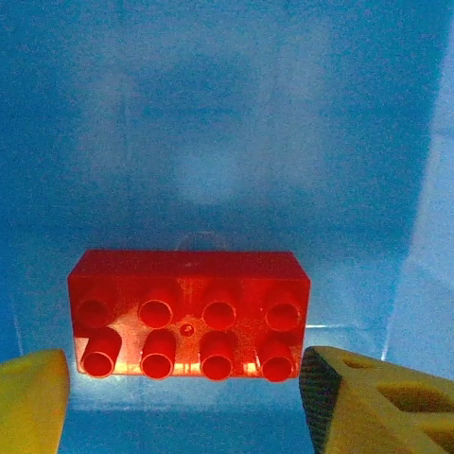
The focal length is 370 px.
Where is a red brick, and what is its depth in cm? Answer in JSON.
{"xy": [188, 314], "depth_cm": 10.2}
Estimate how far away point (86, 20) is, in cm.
9.7
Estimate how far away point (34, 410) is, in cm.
7.3
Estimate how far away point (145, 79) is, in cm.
10.1
